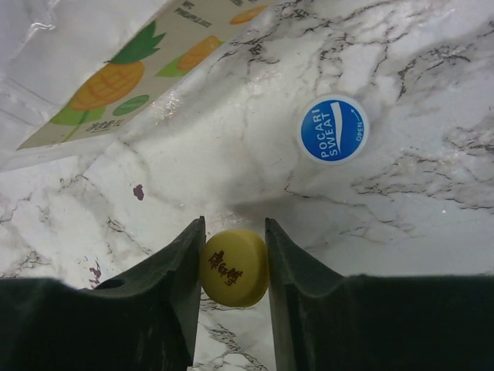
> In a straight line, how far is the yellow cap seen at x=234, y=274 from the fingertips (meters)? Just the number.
0.036
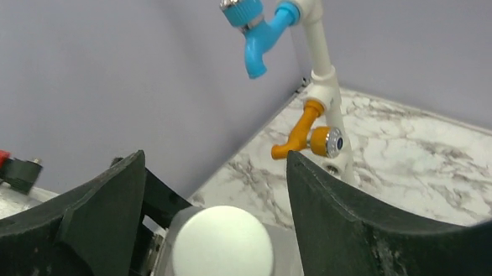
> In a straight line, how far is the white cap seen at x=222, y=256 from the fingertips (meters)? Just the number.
0.042
